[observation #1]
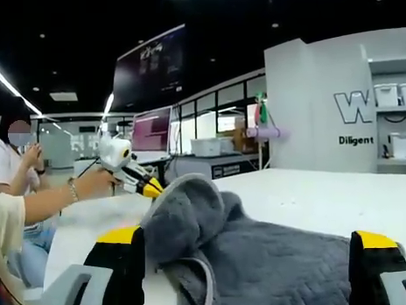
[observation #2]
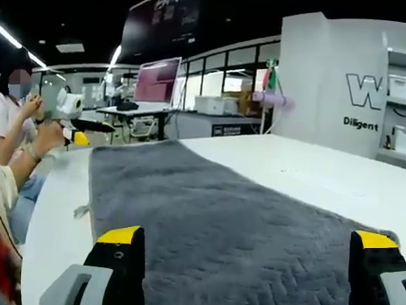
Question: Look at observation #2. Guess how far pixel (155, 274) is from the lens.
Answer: Around 151 mm

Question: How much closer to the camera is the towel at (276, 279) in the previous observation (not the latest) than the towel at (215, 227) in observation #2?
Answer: 55 mm

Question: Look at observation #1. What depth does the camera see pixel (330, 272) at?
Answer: Around 156 mm

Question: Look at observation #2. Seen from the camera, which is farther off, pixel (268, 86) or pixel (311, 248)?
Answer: Pixel (268, 86)

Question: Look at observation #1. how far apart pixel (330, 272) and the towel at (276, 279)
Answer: Around 71 mm

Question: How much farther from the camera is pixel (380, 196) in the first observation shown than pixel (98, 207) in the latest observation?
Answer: 99 mm

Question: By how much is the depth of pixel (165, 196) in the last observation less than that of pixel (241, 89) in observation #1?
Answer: 3804 mm

